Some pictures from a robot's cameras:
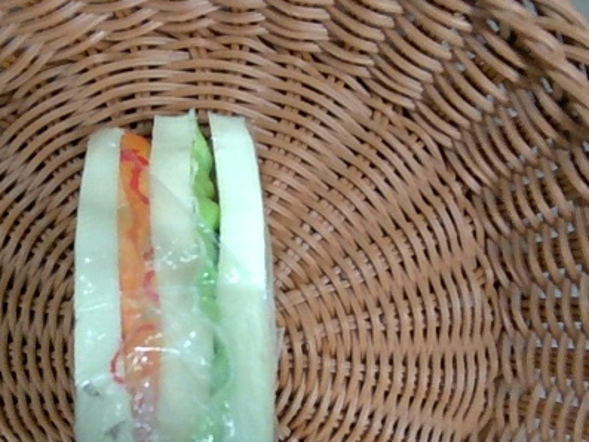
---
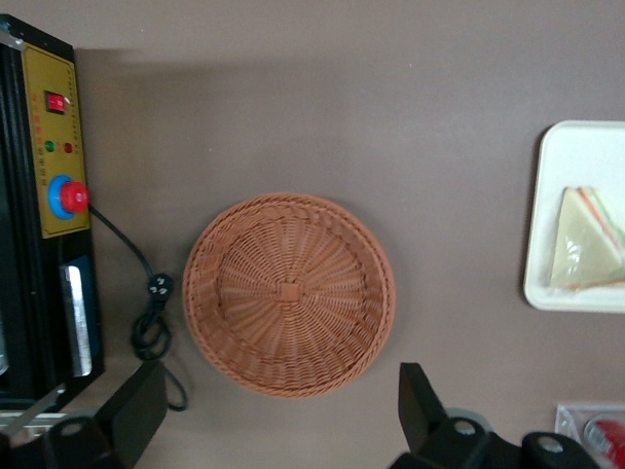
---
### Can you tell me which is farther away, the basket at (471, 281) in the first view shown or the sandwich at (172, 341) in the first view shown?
The basket.

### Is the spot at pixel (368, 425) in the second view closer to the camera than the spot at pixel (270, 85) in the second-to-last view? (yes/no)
No.

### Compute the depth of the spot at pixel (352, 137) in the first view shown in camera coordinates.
20.2 centimetres.

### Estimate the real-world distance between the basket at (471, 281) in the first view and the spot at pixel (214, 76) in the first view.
11.3 centimetres.

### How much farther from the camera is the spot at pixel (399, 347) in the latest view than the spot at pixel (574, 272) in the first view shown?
42.0 centimetres.

